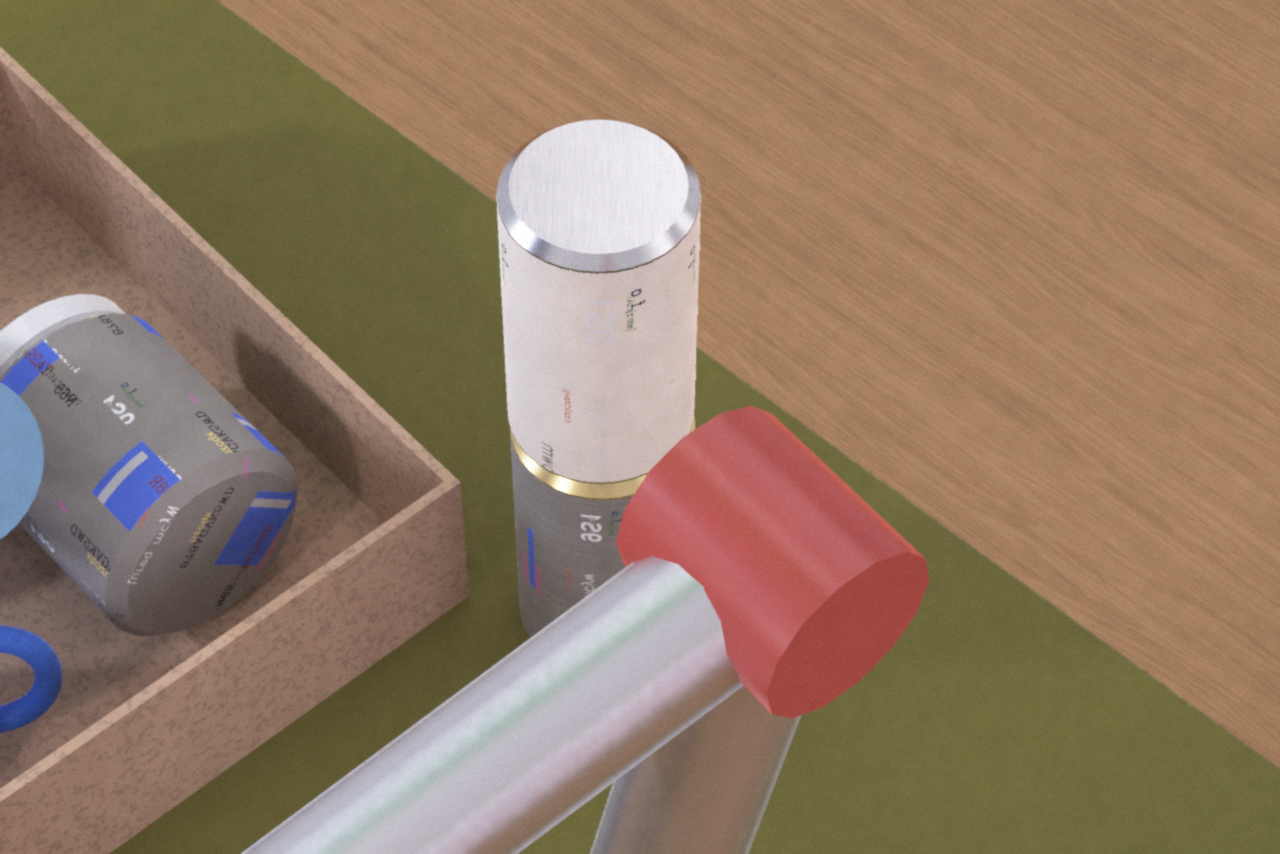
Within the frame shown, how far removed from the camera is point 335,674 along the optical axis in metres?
1.103

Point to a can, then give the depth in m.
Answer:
(599, 297), 0.934 m

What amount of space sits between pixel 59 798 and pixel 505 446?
9.88 inches

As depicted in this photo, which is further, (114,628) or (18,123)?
(18,123)

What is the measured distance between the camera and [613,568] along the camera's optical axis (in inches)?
41.55

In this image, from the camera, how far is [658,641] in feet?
2.300

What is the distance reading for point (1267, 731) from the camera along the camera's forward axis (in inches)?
73.81

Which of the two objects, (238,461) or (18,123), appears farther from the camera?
(18,123)

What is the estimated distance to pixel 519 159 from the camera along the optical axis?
3.108 feet

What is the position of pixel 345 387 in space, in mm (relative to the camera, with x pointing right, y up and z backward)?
(-112, 15, -1105)

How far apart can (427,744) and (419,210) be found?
1.896ft

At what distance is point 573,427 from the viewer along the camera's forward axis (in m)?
0.991

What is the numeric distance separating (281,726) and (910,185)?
45.24 inches

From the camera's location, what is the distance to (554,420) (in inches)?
39.05

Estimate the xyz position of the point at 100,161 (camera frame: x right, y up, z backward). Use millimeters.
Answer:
(-218, 107, -1181)

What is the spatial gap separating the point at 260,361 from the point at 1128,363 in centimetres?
102.3

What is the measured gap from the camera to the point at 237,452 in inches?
42.21

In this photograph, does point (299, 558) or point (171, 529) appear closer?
point (171, 529)
